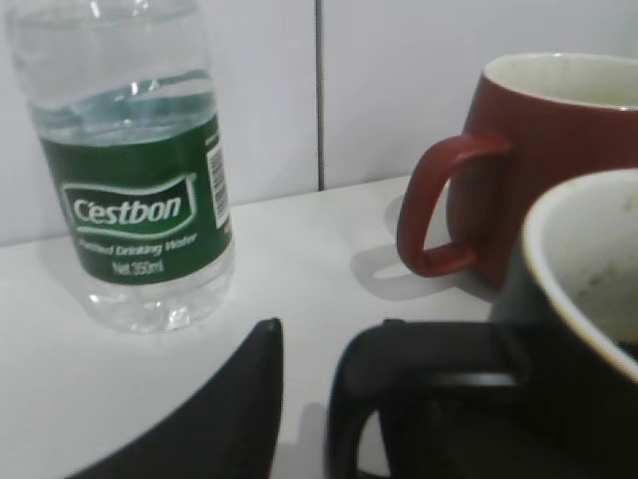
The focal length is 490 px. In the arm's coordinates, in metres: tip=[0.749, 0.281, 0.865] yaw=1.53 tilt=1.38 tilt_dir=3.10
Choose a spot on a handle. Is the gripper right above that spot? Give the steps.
Handle: at (349, 399)
Going straight down, the gripper lands at: (331, 470)
Gap right in the image ≈ 0.002 m
Gap up in the image ≈ -0.028 m, ignoring height (the point only appears above the landing spot because of the viewpoint)
Image right, in the arm's axes = (cos(yaw), sin(yaw)) = (cos(1.53), sin(1.53)) = (0.041, 0.999)
Image up, in the arm's axes = (-sin(yaw), cos(yaw)) = (-0.999, 0.041)
Move = gap right × image right + gap up × image up = 0.002 × (0.041, 0.999) + (-0.028) × (-0.999, 0.041) = (0.028, 0.001) m
Goal = tip + move = (0.749, 0.281) + (0.028, 0.001) = (0.777, 0.282) m
Distance to move = √(0.028² + 0.001²) = 0.028 m
Lined up (within 0.02 m)? 0.028 ≥ 0.02, so no
